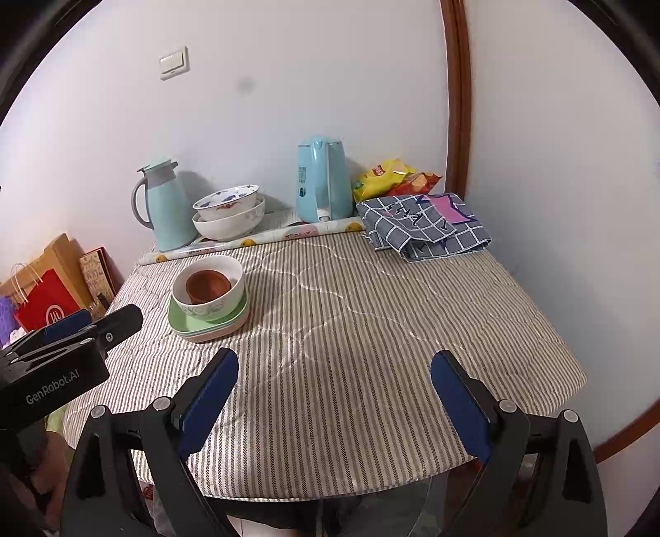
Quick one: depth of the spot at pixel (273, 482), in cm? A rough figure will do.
20
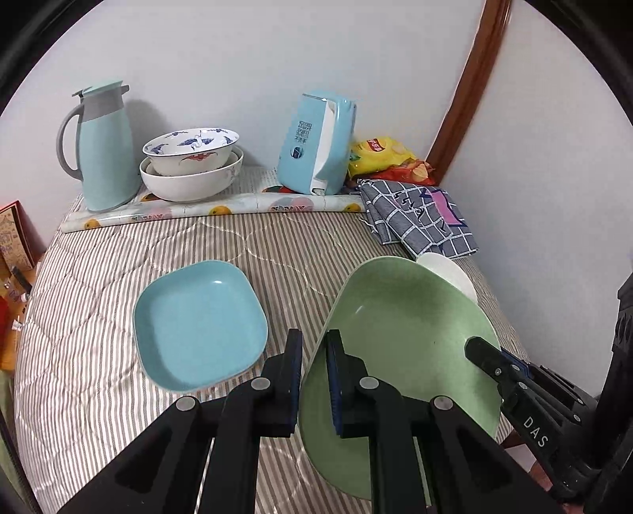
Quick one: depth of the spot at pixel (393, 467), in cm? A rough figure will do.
4
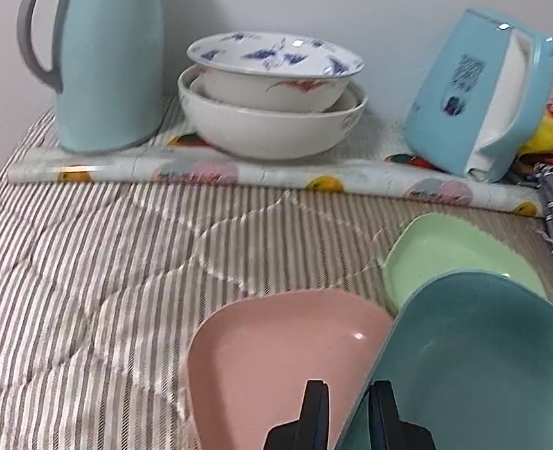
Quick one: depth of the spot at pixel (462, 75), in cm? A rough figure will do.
38
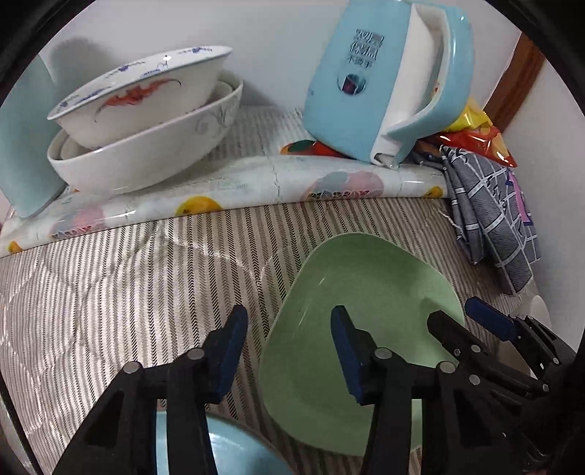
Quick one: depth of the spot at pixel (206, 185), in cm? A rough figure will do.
16
